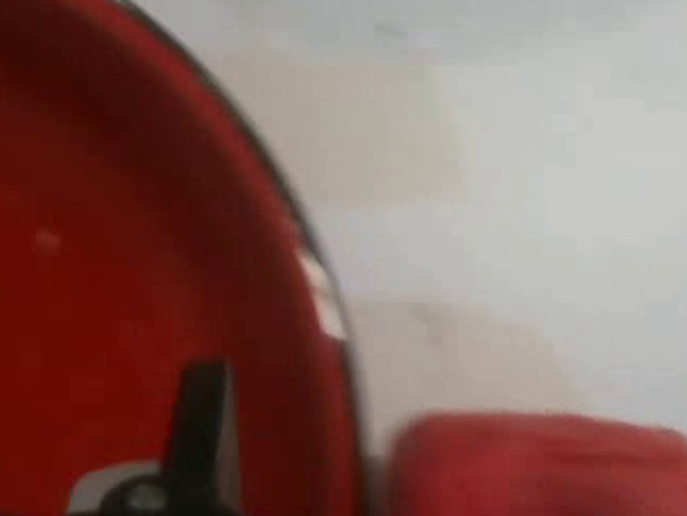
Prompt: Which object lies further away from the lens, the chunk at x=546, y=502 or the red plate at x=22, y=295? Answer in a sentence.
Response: Between the chunk at x=546, y=502 and the red plate at x=22, y=295, the more distant from the lens is the red plate.

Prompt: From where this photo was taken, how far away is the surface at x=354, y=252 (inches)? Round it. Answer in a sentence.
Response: In this image, the depth of the surface at x=354, y=252 is roughly 12 inches.

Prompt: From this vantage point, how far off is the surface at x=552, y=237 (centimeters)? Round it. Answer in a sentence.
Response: The surface at x=552, y=237 appears at a camera distance of 31 centimeters.

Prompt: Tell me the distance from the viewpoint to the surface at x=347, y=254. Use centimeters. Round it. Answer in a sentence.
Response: The camera sees the surface at x=347, y=254 at a depth of 30 centimeters.

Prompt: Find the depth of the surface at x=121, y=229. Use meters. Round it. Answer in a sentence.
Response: The surface at x=121, y=229 has a depth from the camera of 0.28 meters.

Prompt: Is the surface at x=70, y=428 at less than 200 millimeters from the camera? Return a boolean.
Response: false

